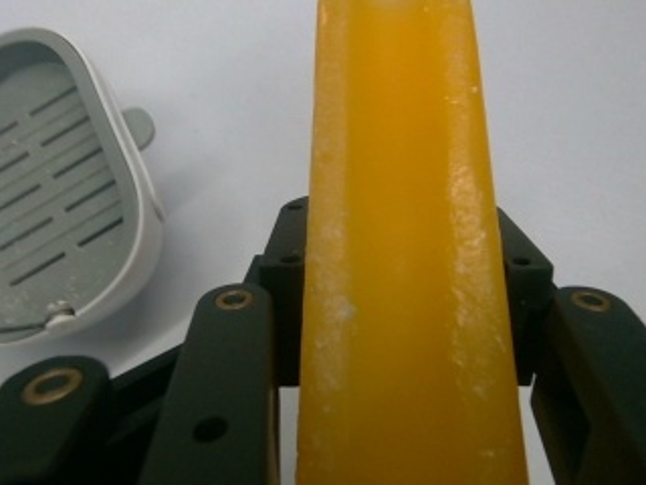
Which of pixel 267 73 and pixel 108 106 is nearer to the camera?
pixel 108 106

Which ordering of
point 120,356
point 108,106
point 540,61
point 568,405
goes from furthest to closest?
point 540,61 > point 120,356 > point 108,106 > point 568,405

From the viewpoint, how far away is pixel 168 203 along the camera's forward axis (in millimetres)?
222

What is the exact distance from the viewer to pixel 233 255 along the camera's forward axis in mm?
214

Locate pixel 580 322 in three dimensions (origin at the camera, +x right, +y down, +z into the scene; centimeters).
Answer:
(4.1, 1.3, 6.7)

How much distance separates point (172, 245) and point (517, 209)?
6.91 inches

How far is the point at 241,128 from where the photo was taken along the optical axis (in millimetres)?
235

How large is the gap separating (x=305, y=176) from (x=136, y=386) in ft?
0.544

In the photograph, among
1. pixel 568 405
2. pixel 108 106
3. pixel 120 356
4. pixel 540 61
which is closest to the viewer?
pixel 568 405

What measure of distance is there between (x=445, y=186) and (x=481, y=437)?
0.042 meters

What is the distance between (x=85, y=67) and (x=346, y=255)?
0.160 m

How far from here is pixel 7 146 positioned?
0.636 feet

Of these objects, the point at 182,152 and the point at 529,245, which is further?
the point at 182,152

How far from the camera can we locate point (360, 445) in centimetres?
6.5

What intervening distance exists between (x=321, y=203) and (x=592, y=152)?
0.221 meters

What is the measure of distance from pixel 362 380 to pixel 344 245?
2.3 centimetres

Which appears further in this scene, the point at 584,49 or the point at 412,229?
the point at 584,49

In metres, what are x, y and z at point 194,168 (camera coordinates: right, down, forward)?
(-0.065, -0.038, 0.228)

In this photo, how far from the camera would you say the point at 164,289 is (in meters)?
0.209

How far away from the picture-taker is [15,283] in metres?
0.180

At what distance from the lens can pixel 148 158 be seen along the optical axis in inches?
9.02

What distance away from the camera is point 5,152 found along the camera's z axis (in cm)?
19.3

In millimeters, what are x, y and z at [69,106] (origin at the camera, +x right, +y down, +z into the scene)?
(-106, -58, 192)
